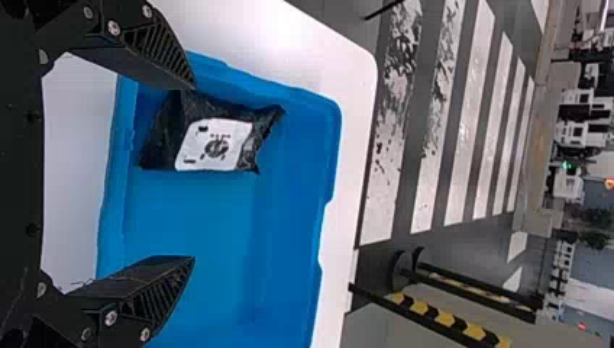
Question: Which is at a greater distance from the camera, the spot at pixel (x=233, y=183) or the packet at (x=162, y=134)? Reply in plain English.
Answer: When the spot at pixel (x=233, y=183) and the packet at (x=162, y=134) are compared by camera distance, the farther is the spot at pixel (x=233, y=183).

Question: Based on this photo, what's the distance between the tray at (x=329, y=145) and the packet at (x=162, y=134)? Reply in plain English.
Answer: Measured in 3D, the distance from the tray at (x=329, y=145) to the packet at (x=162, y=134) is 182 millimeters.

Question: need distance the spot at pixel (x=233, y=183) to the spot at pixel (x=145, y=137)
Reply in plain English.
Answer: As the crow flies, the spot at pixel (x=233, y=183) to the spot at pixel (x=145, y=137) is 115 millimeters.

